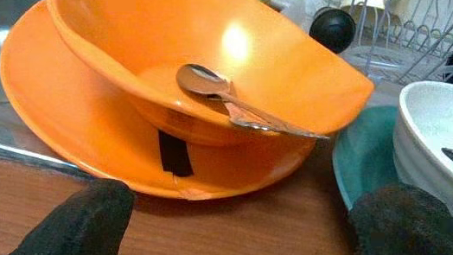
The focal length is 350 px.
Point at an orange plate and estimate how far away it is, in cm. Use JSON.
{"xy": [79, 113], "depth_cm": 19.6}
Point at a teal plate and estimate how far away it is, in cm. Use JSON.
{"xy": [363, 149], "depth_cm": 22.5}
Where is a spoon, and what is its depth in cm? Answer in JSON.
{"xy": [196, 79], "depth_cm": 24.9}
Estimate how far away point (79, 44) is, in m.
0.153
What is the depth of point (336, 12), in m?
0.348
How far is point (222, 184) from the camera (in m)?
0.183
